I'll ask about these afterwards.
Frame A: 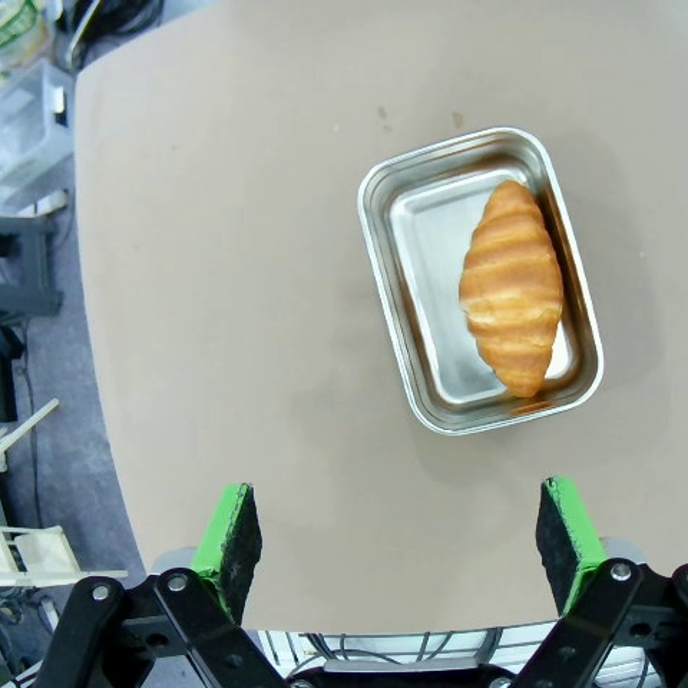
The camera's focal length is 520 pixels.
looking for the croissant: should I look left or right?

right

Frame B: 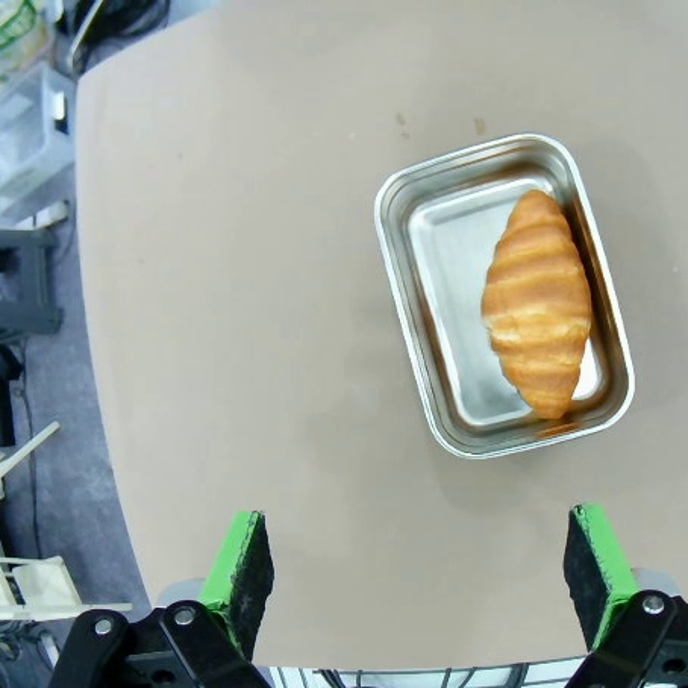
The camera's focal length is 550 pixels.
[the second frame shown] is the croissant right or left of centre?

right

